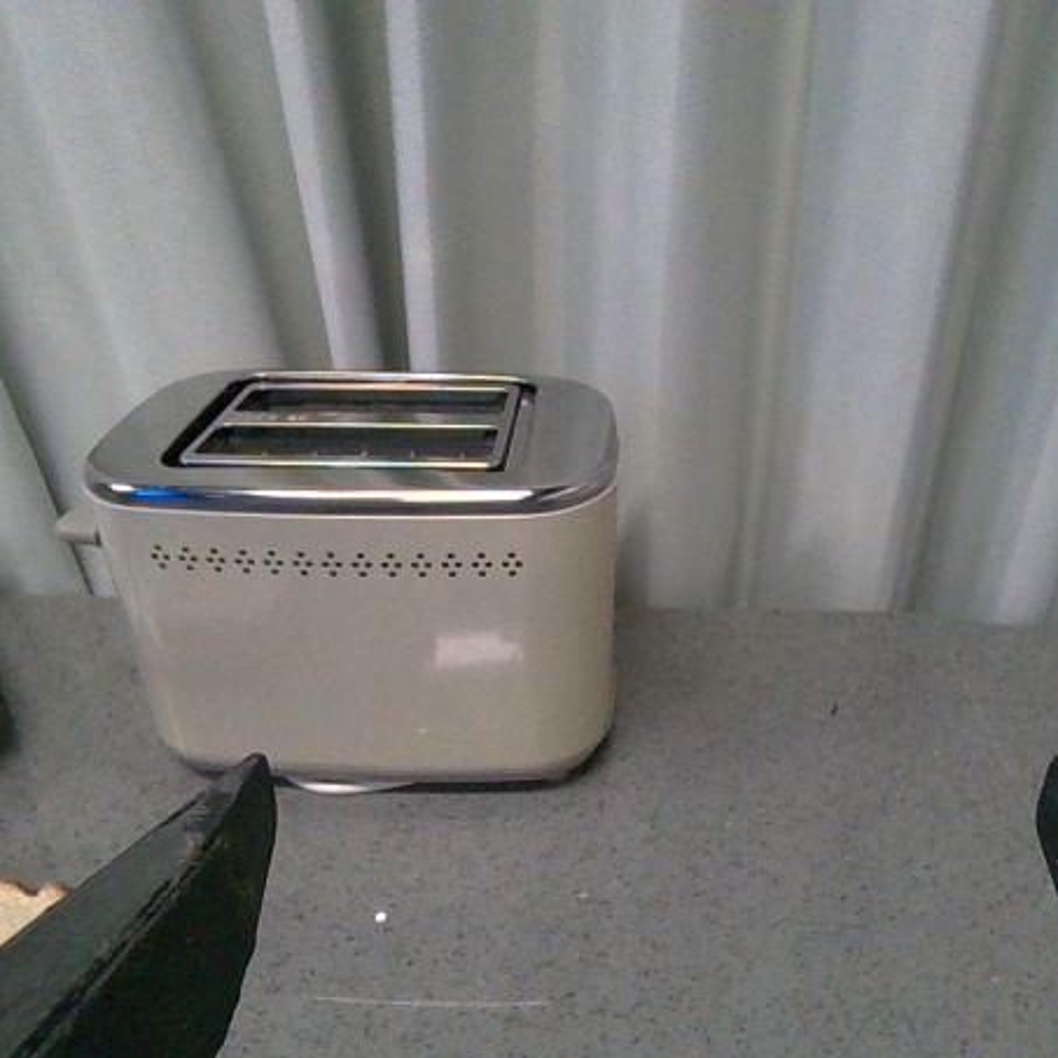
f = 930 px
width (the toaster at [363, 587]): 23.5cm
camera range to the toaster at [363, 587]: 42.2cm
